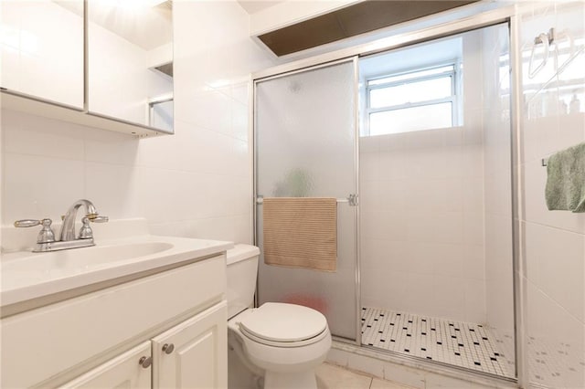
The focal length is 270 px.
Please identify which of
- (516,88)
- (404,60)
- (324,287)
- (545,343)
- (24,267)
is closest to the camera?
(24,267)

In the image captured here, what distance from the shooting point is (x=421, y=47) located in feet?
6.75

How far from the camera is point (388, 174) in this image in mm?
2250

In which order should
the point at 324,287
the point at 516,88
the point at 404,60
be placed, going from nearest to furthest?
the point at 516,88 → the point at 324,287 → the point at 404,60

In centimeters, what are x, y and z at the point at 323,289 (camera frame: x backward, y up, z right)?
(-170, -60, 20)

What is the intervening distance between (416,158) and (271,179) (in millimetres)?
1209

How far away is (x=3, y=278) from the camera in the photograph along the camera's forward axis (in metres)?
0.49

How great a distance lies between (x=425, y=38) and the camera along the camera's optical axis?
4.81ft

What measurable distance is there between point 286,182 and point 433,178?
120 cm

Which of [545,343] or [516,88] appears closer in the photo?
[545,343]

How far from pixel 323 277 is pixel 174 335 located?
3.67ft

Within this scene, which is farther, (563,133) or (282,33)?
(282,33)

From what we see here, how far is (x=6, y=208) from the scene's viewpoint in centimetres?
79

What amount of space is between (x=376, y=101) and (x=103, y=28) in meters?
2.19

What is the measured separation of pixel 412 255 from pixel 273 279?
45.8 inches

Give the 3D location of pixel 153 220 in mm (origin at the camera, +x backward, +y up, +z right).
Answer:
(-1209, -118, -633)

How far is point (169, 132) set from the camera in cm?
110

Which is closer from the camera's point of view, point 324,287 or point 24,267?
point 24,267

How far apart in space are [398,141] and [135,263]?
2.12 meters

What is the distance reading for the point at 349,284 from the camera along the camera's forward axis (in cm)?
163

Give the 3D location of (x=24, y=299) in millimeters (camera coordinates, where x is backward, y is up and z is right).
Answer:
(-435, -171, -438)

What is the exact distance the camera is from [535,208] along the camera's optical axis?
1.09m

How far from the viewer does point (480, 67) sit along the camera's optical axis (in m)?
1.98
